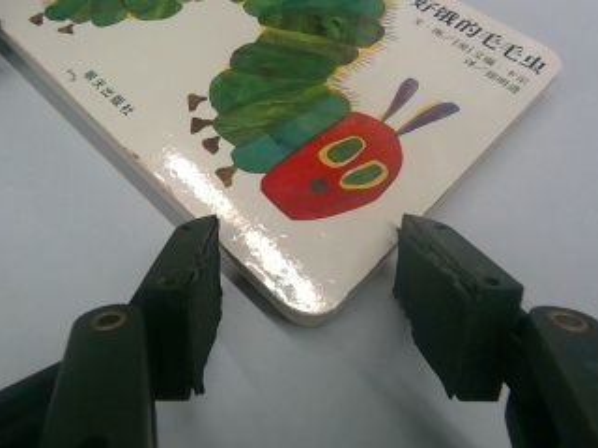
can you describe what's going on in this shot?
a children's book with a caterpillar on its cover is lying on a pale, plain surface. two dark gripper fingers are open on either side of its nearest corner. a bright patch of light is reflecting off the glossy cover.

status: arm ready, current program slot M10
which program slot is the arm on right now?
slot M10

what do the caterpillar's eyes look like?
they're green ovals with yellow rims around them.

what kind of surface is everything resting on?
a plain, pale grey-white surface

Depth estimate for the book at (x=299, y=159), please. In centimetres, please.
10.5cm

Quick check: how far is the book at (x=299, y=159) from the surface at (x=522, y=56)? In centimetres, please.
8.8cm

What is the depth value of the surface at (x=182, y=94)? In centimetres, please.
12.0cm

